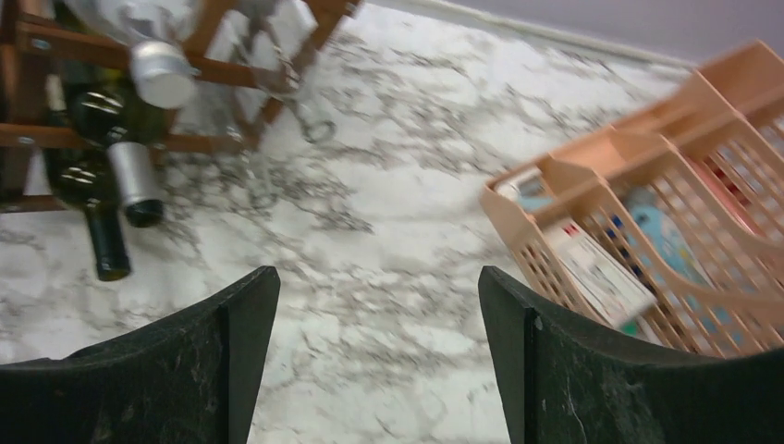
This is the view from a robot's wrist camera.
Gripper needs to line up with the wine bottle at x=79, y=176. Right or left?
left
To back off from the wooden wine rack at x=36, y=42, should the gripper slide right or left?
right
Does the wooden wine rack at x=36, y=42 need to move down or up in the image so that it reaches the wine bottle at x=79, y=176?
down
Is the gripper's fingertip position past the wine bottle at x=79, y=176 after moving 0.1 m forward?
no
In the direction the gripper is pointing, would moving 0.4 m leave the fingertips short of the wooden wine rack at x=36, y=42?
no
